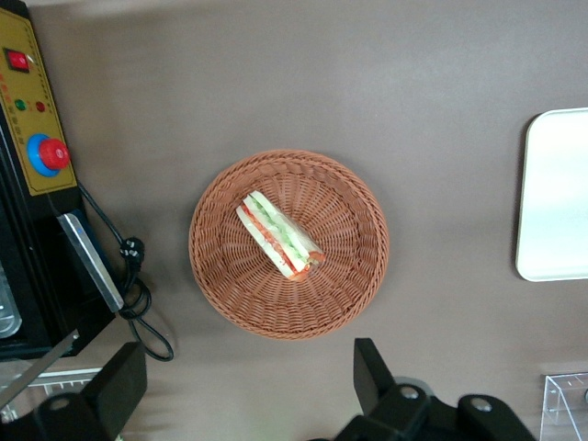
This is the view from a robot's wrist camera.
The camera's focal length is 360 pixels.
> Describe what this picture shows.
A view from above of a grey surface with a sandwich in a round woven basket, a black machine with a yellow control panel and a cord on the left, a pale flat item on the right, and black gripper parts along the bottom edge.
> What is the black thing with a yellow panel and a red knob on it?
An appliance or machine
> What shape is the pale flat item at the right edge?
It looks like a rectangle with rounded corners.
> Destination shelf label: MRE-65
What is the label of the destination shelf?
The destination shelf label is MRE-65.
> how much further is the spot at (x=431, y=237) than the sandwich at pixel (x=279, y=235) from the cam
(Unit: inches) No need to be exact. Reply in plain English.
Roughly 3 in.
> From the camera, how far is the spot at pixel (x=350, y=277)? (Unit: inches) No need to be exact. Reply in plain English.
It's roughly 23 in from the lens.
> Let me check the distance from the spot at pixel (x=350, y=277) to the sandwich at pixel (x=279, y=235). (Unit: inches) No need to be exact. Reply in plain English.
The distance is about 6 in.
